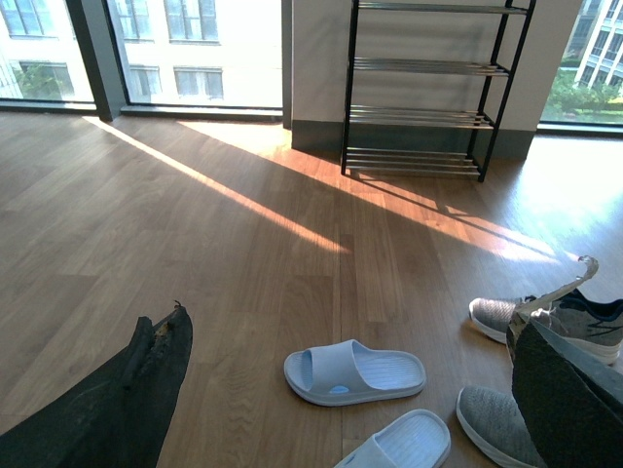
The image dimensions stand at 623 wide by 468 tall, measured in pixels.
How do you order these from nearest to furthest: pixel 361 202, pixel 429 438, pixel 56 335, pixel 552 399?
pixel 552 399, pixel 429 438, pixel 56 335, pixel 361 202

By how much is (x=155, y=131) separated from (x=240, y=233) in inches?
36.92

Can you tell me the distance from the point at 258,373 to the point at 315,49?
3.542ft

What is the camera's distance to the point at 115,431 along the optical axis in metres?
0.068

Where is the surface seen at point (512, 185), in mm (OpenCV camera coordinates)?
(671, -179, 1286)

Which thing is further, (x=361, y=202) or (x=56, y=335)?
(x=361, y=202)

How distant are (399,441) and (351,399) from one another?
104 millimetres

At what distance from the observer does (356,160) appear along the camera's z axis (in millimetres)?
1442

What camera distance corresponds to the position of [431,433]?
0.544m

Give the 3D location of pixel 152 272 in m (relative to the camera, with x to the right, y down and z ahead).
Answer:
(-0.361, 0.075, 0.881)

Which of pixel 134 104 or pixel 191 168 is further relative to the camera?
pixel 134 104

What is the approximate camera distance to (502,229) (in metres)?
1.047

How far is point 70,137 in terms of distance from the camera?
160.9cm

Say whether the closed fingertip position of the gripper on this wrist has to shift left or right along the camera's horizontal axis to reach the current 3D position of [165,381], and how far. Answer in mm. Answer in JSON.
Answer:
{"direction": "left", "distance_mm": 41}

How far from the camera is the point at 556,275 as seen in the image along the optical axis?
0.886m

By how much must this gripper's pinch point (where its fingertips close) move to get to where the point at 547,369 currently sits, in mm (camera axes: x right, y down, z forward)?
(42, 7, -18)

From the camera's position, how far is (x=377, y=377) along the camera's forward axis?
63.3 centimetres

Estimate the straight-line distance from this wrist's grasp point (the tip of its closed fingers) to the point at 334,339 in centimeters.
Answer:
64.3

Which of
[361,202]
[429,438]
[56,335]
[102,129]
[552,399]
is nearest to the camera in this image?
[552,399]

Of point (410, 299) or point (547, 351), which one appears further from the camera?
point (410, 299)

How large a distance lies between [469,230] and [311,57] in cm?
78.0

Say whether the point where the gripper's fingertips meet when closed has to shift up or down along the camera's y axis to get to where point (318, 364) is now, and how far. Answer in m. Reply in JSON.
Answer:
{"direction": "down", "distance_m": 0.181}

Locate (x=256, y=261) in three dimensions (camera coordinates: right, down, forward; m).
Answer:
(-0.128, 0.052, 0.917)

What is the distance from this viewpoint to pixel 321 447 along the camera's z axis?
0.563 m

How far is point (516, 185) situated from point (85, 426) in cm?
143.7

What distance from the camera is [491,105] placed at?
138.9 cm

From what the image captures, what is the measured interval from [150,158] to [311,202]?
67.6 cm
